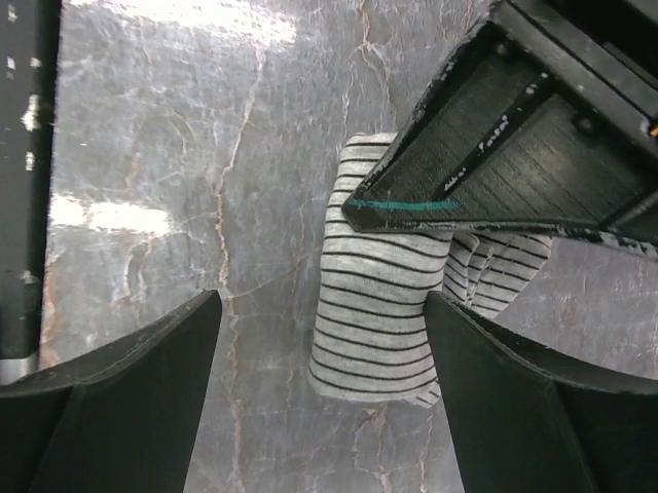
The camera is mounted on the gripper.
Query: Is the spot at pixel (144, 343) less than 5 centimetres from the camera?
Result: No.
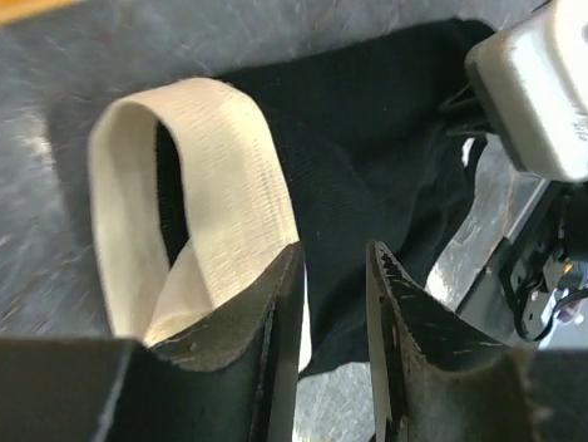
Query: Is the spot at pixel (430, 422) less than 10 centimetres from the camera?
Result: Yes.
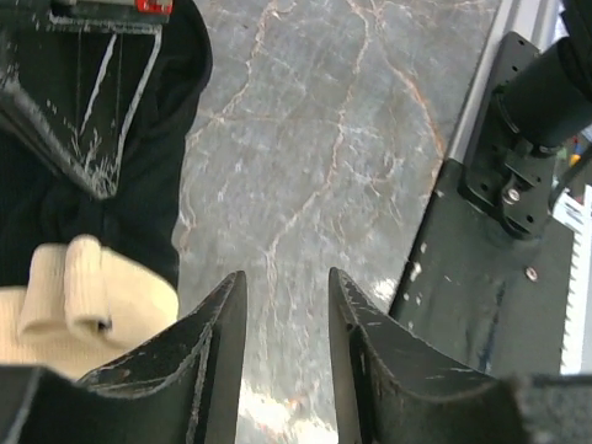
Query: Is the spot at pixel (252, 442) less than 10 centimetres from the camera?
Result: No.
